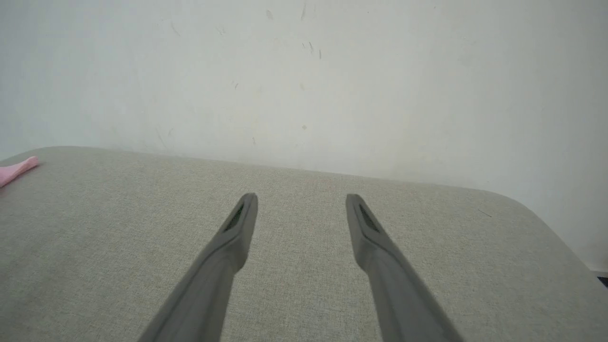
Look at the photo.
Tell me the distance between the camera and the spot at pixel (337, 111).
50.4 centimetres
How far away does the spot at pixel (480, 262) sit from the point where this was shot?
27.7 centimetres
what is distance of the spot at pixel (84, 179) to the camera
38.5 centimetres
Estimate the camera's range to the spot at pixel (280, 80).
49.2 centimetres
Work out how far the spot at pixel (84, 179) is from the spot at pixel (360, 140).
52.8 centimetres
Of the spot at pixel (479, 73) and the spot at pixel (238, 151), which is a longer way from the camera?
the spot at pixel (238, 151)
